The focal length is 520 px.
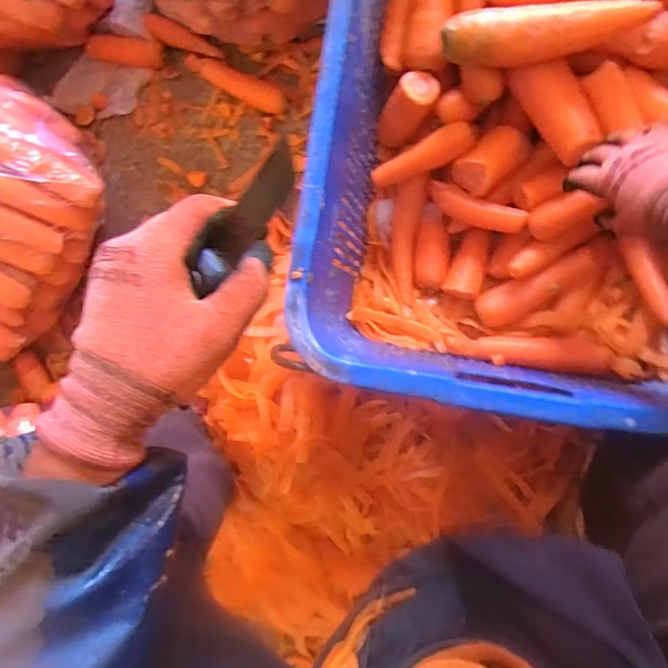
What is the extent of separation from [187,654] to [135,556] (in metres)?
0.13

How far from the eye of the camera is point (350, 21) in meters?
0.47

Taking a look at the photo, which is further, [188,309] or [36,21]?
[36,21]

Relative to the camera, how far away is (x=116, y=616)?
26.1cm

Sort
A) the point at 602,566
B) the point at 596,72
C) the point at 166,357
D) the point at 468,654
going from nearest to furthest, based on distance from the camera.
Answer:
1. the point at 166,357
2. the point at 602,566
3. the point at 468,654
4. the point at 596,72

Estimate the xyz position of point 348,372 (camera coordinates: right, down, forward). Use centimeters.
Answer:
(1.3, 3.4, 46.1)

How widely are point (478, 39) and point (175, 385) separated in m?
0.46

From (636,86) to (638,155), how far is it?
17.1 cm

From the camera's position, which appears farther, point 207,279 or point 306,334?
point 306,334

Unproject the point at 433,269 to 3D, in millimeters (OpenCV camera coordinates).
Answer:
(129, -84, 670)

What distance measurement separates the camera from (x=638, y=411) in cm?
42.3

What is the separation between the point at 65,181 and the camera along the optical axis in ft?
2.01

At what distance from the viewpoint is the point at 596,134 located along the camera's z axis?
0.52 metres

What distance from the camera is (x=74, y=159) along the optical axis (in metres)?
0.62

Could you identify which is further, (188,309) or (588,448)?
(588,448)

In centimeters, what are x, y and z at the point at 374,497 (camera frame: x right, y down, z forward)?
(5.1, 20.6, 66.0)

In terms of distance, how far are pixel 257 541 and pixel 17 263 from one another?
0.47 m

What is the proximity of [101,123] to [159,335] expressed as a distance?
70.3cm

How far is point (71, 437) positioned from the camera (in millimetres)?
238

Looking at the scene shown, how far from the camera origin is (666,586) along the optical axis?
0.31m

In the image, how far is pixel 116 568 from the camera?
262 mm

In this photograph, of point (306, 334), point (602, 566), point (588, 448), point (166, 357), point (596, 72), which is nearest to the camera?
point (166, 357)

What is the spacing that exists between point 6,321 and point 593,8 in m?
0.77
